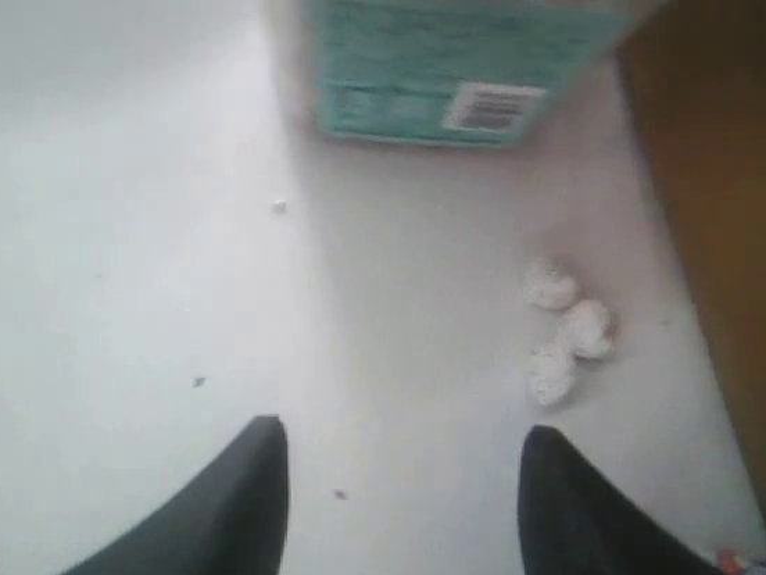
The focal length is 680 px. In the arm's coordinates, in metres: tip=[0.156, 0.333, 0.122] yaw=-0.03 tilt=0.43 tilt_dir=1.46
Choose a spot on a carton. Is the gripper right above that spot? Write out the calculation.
Carton: at (440, 71)
Where the gripper would land: (390, 422)
Error right in the image ≈ 0.008 m
Error up in the image ≈ 0.092 m
Image right, in the arm's axes = (cos(yaw), sin(yaw)) = (cos(-0.03), sin(-0.03)) = (1.000, -0.030)
Image up, in the arm's axes = (-sin(yaw), cos(yaw)) = (0.030, 1.000)
Move = error right * image right + error up * image up = 0.008 * (1.000, -0.030) + 0.092 * (0.030, 1.000) = (0.011, 0.092) m
Goal = tip + move = (0.156, 0.333) + (0.011, 0.092) = (0.167, 0.425) m
Distance to move = sqrt(0.011^2 + 0.092^2) = 0.093 m
Lined up (within 0.02 m)? 0.093 >= 0.02, so no
